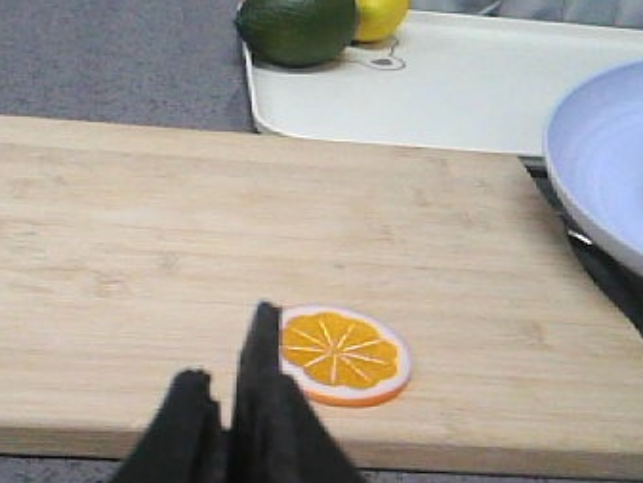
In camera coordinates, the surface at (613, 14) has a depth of 0.876 m.
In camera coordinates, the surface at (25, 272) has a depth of 0.381 m.
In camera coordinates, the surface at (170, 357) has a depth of 0.349 m.
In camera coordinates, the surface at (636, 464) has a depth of 0.351 m.
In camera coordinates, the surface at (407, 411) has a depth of 0.344 m.
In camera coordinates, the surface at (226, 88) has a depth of 0.623 m.
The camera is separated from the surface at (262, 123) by 0.552 m.
